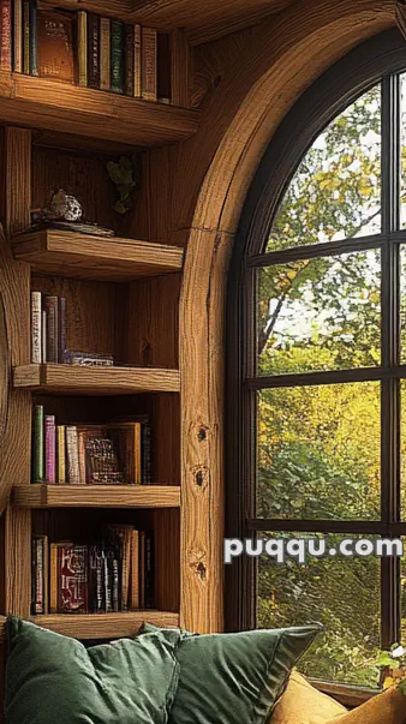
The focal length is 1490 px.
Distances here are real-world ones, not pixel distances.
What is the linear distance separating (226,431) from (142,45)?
1.13m

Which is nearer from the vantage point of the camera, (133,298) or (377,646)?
(377,646)

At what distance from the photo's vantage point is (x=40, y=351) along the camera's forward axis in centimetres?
424

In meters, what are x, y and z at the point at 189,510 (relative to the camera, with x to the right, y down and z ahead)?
(-0.04, 0.43, 4.31)

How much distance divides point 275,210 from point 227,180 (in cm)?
16

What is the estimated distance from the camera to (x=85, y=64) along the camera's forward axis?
4.18m

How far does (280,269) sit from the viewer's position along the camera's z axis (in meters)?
4.34

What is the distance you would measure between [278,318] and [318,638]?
3.05 ft

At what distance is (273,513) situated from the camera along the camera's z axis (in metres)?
4.28

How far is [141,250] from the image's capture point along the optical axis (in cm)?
426

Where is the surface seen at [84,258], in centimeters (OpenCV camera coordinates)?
(-33, -29, 421)

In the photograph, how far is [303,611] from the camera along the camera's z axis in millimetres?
4107

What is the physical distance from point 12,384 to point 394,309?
3.49ft

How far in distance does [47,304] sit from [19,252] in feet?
0.68

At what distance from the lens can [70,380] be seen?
13.3ft

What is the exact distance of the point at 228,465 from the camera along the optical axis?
4.43 meters

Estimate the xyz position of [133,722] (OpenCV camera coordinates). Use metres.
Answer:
(-0.17, 0.90, 3.67)

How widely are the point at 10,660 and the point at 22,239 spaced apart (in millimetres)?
1165

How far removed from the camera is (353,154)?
4.13 metres
